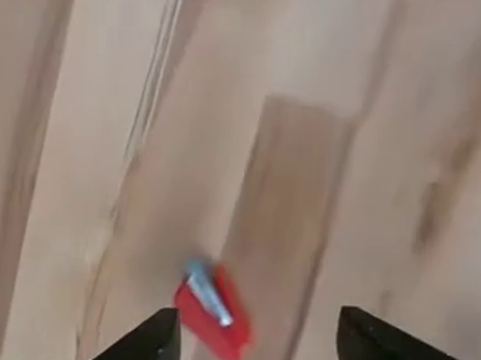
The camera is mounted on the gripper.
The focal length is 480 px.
Relative to the end effector, the small red staple remover located at [212, 315] falls on the left.
Looking down the gripper's axis, the fingertips are behind the small red staple remover located at [212, 315] by 8 centimetres.
